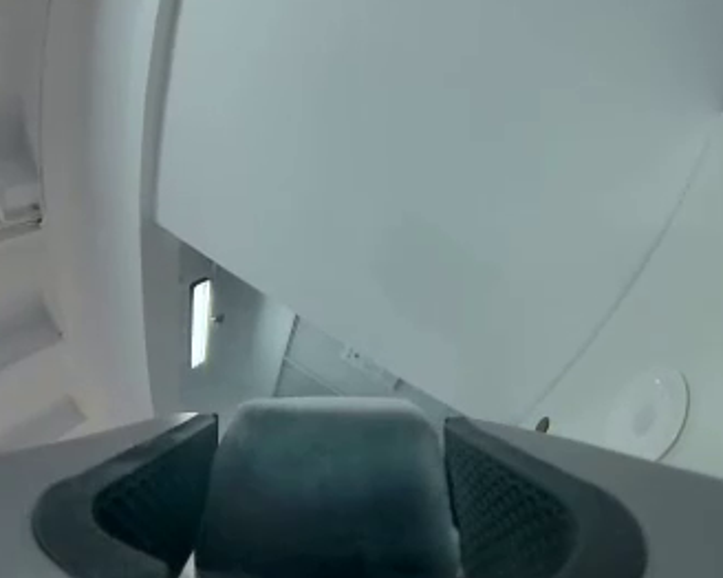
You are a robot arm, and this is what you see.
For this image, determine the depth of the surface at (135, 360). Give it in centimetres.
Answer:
161 cm.
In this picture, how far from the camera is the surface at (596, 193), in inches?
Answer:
22 in.
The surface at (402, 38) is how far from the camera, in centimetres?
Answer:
57 cm.
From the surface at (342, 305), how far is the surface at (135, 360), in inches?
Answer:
57 in.
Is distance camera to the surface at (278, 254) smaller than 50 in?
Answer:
Yes.
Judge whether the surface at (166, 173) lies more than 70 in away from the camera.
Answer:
No.
